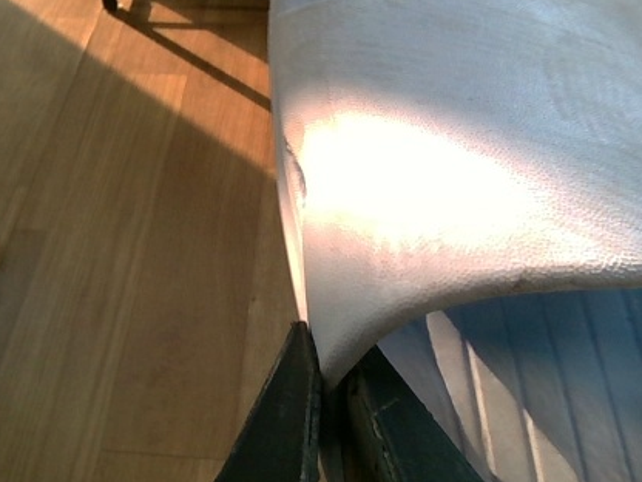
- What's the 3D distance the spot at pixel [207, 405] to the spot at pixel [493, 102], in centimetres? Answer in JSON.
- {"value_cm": 46.4}
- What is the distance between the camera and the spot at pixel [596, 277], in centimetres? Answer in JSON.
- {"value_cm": 7.9}
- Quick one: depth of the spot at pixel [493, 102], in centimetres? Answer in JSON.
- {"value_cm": 10.1}
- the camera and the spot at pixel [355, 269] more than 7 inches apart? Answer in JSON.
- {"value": false}
